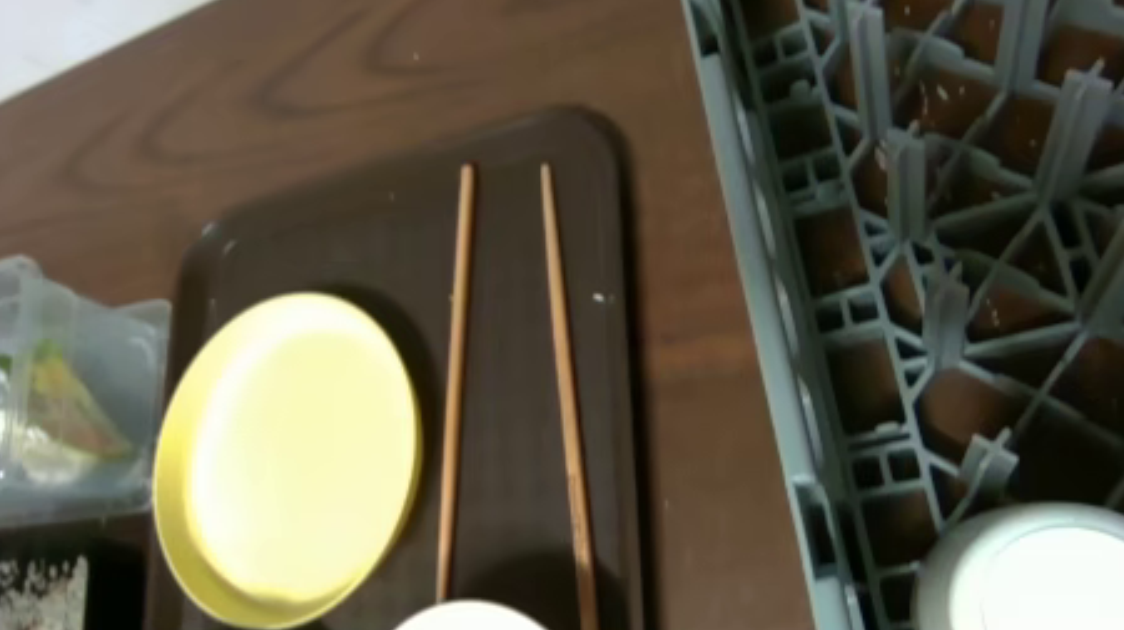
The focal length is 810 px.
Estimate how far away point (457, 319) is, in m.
0.423
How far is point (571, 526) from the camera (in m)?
0.376
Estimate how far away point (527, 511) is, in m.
0.388
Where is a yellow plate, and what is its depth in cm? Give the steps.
Pixel: (287, 439)
Edges: (287, 297), (287, 626)
Span in the image = 626 - 297 = 329 px
Real span ~ 18.1 cm
Depth = focal length * real span / span in the image = 810 * 18.1 / 329 = 44.6 cm
